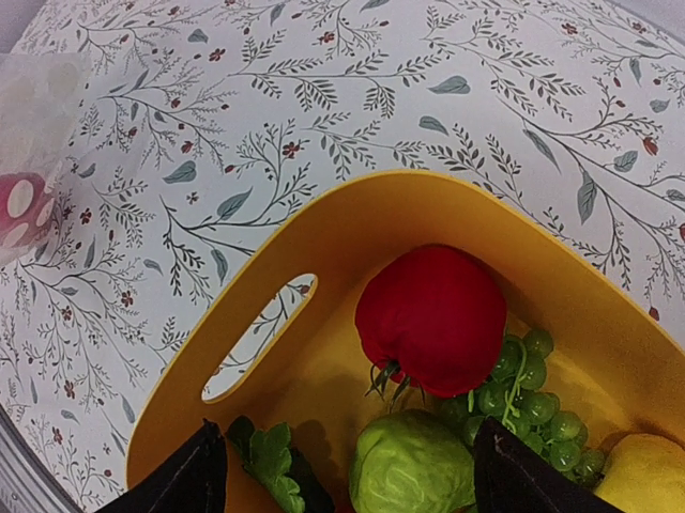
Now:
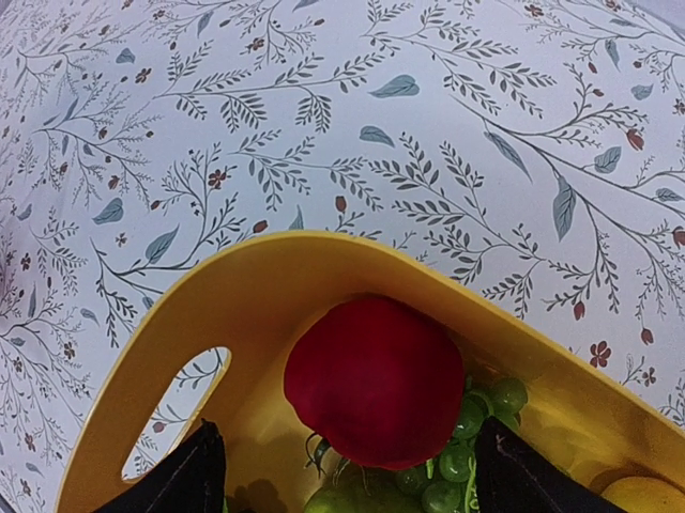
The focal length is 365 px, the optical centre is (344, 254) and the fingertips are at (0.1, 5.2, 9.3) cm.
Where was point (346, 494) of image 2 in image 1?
[399, 421]
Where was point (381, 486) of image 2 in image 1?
[427, 418]
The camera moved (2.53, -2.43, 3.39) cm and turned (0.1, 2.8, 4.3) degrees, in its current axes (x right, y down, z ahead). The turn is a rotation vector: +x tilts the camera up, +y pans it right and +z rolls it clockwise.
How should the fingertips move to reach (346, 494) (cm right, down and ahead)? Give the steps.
Same point in image 1: (399, 421)
Lens distortion: too large to triangulate
Depth ~ 13.9 cm
Right of the camera ~ 0.1 cm
Down from the camera ~ 10.7 cm
From the fingertips = (right, down, depth) - fingertips = (0.1, 10.7, 13.9) - (0.1, 5.2, 9.3) = (0.0, 5.5, 4.6) cm
Between the fingers? no
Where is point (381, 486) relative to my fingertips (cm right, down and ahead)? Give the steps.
Same point in image 1: (427, 418)
Lens distortion: too large to triangulate
Depth ~ 14.7 cm
Right of the camera ~ 1.8 cm
Down from the camera ~ 10.9 cm
From the fingertips = (right, down, depth) - fingertips = (1.8, 10.9, 14.7) - (0.1, 5.2, 9.3) = (1.7, 5.7, 5.4) cm
Between the fingers? no
